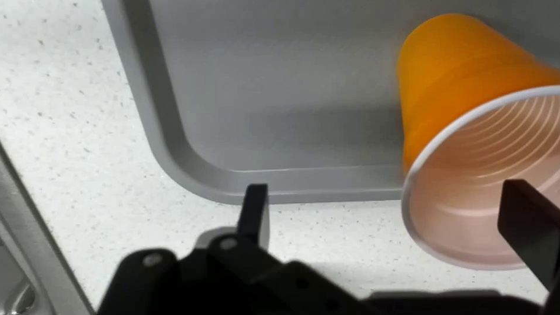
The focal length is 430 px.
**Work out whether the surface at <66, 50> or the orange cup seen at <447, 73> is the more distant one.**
surface at <66, 50>

